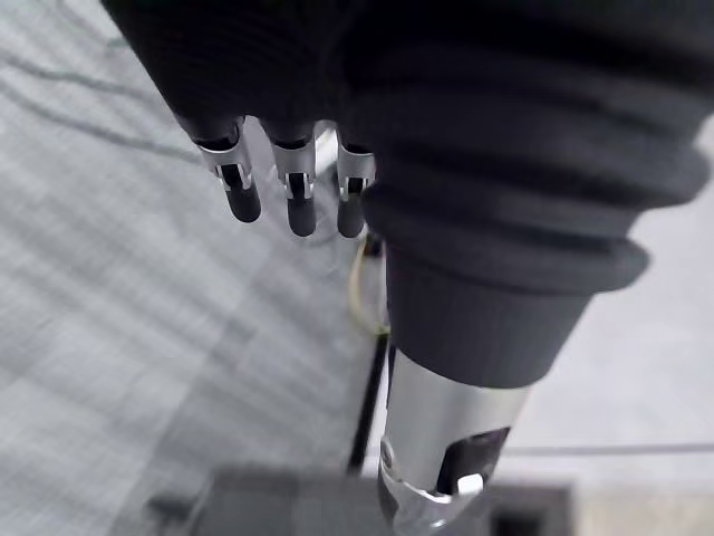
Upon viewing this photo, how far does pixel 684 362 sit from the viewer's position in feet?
1.748

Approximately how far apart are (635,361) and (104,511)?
2.857ft

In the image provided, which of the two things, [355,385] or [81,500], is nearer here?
[81,500]

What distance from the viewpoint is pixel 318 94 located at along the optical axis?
6.3 centimetres

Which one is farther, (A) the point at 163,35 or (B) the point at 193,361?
(B) the point at 193,361

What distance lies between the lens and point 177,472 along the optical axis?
1.891ft

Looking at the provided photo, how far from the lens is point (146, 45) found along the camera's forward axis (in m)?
0.062

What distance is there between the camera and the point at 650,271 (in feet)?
2.153

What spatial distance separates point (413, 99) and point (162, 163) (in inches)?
32.79

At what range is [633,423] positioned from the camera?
0.526 metres

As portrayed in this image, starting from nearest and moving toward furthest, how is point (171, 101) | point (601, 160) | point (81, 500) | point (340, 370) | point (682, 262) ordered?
point (601, 160) < point (171, 101) < point (81, 500) < point (682, 262) < point (340, 370)

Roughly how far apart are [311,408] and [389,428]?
30.51 inches

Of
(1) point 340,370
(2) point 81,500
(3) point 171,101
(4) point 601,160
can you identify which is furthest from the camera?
(1) point 340,370

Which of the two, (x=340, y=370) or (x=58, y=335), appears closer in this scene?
(x=58, y=335)

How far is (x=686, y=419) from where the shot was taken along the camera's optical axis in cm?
48.7

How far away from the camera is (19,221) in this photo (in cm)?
52.6

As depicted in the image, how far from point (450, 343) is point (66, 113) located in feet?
2.767

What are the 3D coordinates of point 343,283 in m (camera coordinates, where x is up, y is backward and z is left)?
(-0.011, -1.036, 0.064)

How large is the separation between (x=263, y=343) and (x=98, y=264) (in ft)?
1.121

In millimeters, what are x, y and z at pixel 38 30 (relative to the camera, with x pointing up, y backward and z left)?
(458, -608, 598)

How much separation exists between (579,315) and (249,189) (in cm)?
14.8

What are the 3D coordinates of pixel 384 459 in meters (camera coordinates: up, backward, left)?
(-0.061, -0.115, -0.007)

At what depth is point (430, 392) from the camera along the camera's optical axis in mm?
77
